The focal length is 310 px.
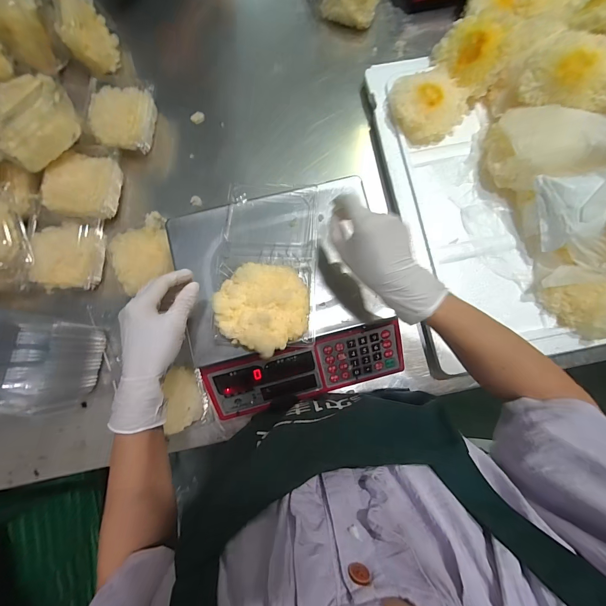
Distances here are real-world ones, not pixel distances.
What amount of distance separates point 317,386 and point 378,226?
0.273 meters

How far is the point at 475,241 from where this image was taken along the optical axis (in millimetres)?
522

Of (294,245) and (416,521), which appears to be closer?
(416,521)

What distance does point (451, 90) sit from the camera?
0.527 m

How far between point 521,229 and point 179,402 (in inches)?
24.33

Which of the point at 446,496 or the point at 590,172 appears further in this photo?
the point at 590,172

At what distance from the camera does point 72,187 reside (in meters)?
0.504

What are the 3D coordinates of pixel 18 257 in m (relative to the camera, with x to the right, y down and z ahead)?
(-0.444, -0.070, 0.479)

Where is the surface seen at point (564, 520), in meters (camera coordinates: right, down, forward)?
(0.182, 0.151, 0.213)

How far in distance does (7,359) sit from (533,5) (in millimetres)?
1061

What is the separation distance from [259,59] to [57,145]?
392 mm

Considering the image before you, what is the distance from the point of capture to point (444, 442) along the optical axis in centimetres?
24.9

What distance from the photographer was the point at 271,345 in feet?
1.175

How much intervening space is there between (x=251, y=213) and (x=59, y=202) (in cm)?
32.8

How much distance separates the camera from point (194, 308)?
0.424 metres

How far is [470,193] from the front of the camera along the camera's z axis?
536 millimetres

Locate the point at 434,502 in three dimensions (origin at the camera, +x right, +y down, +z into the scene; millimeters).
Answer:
(92, 139, 215)

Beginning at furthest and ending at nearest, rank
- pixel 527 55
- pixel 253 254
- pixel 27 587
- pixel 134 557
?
pixel 27 587
pixel 527 55
pixel 253 254
pixel 134 557

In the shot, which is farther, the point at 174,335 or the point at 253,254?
the point at 253,254

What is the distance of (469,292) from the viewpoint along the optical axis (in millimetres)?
521

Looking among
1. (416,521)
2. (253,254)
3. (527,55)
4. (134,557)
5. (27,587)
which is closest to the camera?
(416,521)

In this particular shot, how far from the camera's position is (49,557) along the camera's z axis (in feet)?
2.189

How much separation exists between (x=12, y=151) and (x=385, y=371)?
669mm
